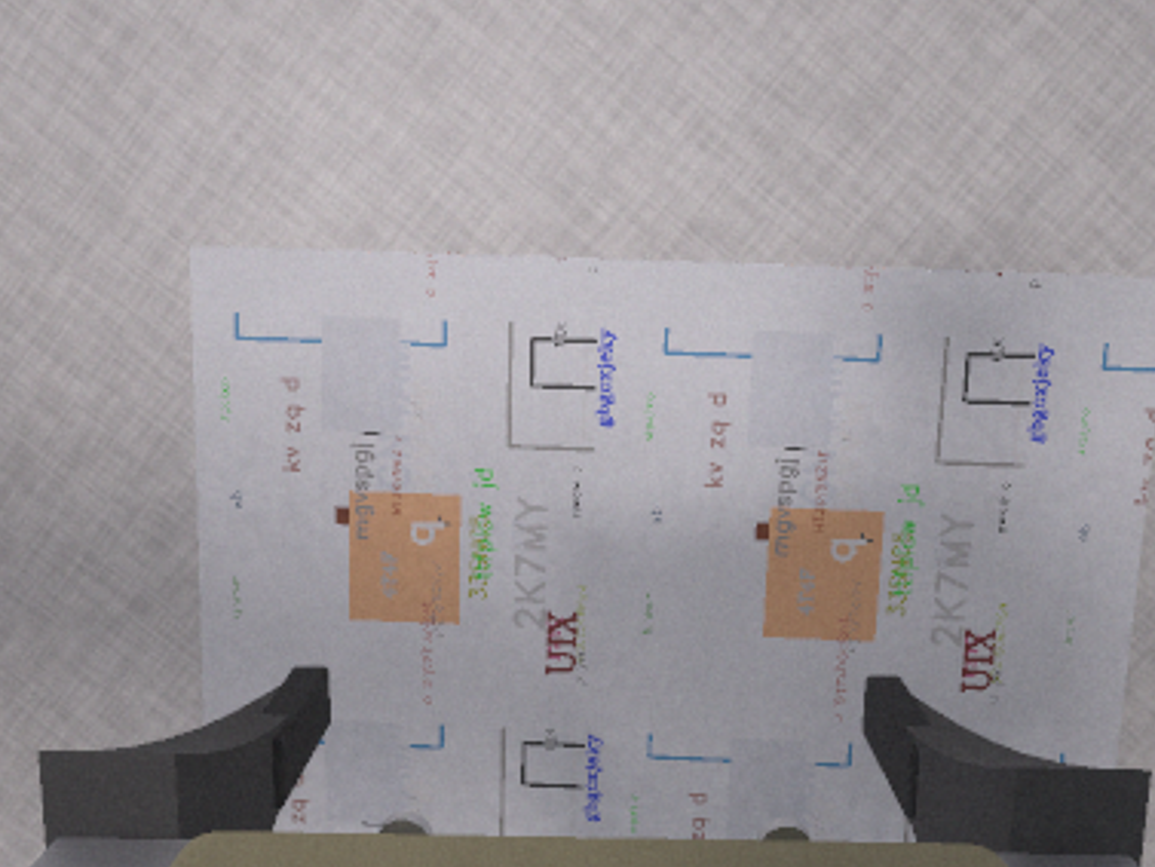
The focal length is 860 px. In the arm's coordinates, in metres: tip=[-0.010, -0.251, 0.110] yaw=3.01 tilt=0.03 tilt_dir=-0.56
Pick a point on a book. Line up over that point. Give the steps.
Book: pixel (663, 525)
Spot straight below the gripper: (610, 503)
Error right in the image ≈ 0.014 m
Error up in the image ≈ -0.005 m
Image right, in the arm's axes = (cos(yaw), sin(yaw)) = (cos(3.01), sin(3.01)) = (-0.991, 0.131)
Image up, in the arm's axes = (-sin(yaw), cos(yaw)) = (-0.131, -0.991)
Move = error right × image right + error up × image up = 0.014 × (-0.991, 0.131) + (-0.005) × (-0.131, -0.991) = (-0.013, 0.007) m
New position = tip + move = (-0.010, -0.251) + (-0.013, 0.007) = (-0.023, -0.244) m
Distance to move = √((-0.013)² + 0.007²) = 0.015 m
Lined up before moving (within 0.02 m)? 0.015 < 0.02, so yes
